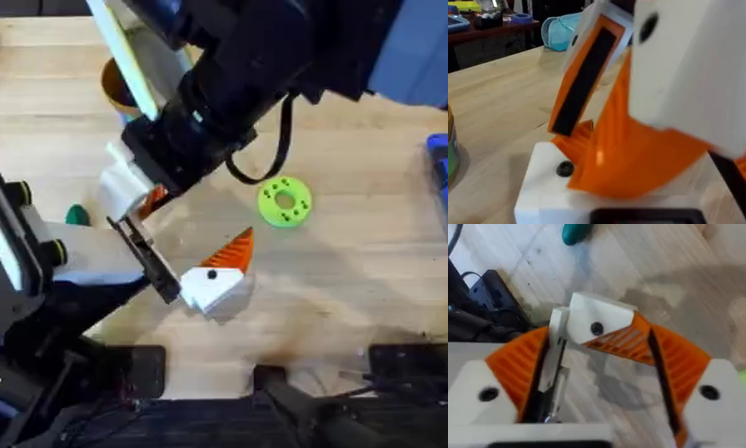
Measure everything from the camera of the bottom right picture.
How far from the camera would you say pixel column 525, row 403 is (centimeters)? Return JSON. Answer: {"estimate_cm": 12}
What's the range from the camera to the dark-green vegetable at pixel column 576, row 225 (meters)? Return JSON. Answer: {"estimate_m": 0.34}
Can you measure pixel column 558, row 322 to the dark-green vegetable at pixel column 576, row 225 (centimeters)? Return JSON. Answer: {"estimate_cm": 21}
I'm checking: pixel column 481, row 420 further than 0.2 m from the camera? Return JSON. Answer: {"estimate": false}
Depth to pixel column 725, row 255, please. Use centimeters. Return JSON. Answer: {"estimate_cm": 31}
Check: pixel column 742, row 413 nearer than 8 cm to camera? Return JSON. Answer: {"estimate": false}
